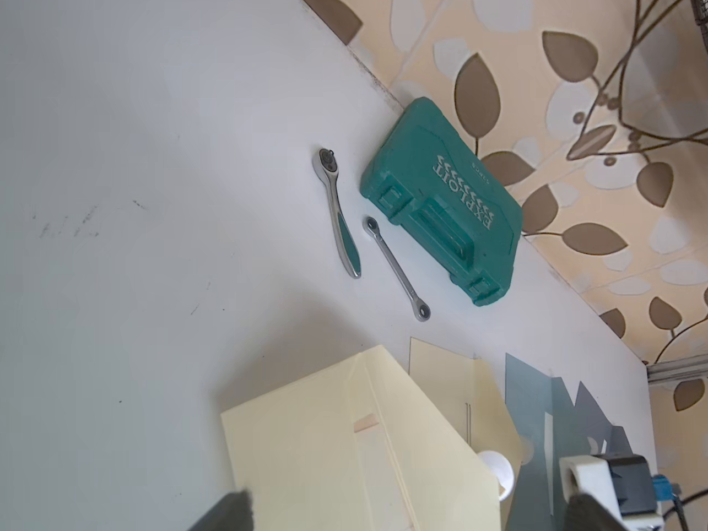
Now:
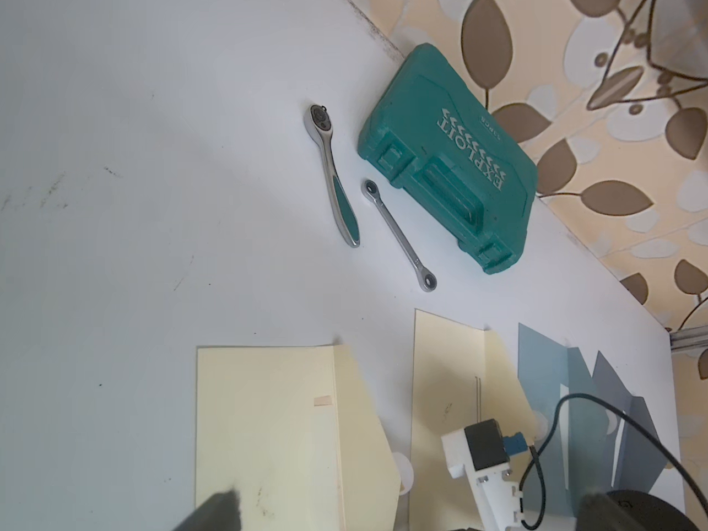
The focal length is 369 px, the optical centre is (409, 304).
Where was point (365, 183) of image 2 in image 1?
[366, 220]
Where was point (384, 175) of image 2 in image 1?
[384, 213]
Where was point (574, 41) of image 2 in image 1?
[555, 101]
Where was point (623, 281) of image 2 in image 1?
[602, 315]
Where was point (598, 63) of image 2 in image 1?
[576, 120]
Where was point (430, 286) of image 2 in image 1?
[424, 316]
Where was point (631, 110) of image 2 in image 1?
[606, 162]
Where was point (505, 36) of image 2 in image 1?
[494, 94]
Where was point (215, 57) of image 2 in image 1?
[234, 103]
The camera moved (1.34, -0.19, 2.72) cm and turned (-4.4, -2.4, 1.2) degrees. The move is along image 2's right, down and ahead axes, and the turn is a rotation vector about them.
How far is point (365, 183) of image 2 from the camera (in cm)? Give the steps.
Match in image 1: (366, 220)
Lens distortion: small, but non-square pixels can throw off triangulation
Estimated depth ≈ 41.2 cm
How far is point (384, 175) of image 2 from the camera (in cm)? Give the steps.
Match in image 1: (384, 213)
Lens distortion: small, but non-square pixels can throw off triangulation
Estimated depth ≈ 43.5 cm
